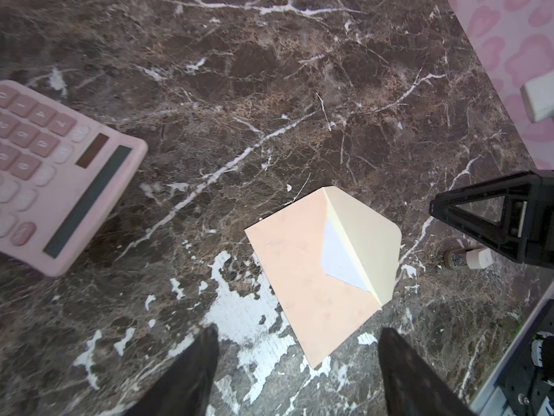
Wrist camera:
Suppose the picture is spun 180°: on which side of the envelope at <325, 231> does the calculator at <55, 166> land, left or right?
Right.
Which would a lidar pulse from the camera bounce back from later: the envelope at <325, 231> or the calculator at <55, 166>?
The envelope.
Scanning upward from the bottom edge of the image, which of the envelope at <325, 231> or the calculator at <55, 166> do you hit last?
The calculator.
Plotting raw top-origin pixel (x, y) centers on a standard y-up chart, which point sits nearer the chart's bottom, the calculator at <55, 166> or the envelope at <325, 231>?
The calculator.
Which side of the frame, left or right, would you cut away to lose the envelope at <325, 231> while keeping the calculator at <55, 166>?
Right.
